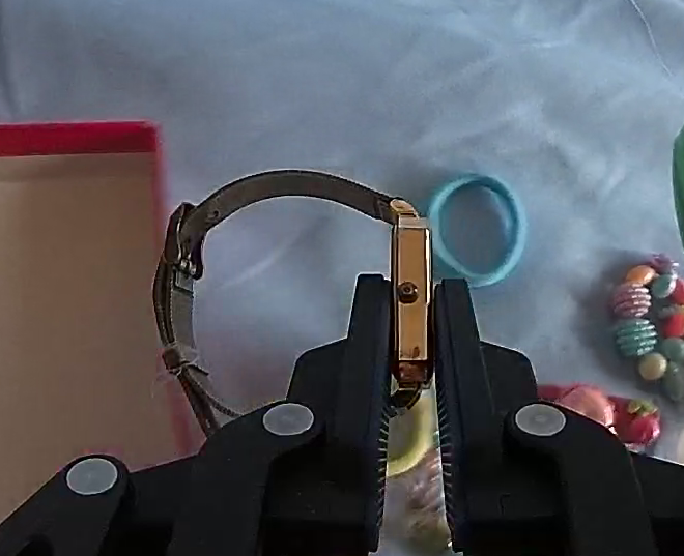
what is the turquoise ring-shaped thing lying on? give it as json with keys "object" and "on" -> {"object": "turquoise ring", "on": "light blue cloth"}
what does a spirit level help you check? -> it helps you check whether a surface is level or plumb.
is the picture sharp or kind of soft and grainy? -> a bit soft and grainy
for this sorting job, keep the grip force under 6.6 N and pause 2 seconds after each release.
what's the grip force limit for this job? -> the grip force has to stay under 6.6 N.
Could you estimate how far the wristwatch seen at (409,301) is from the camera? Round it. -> about 5 inches
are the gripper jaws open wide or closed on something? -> closed on a watch
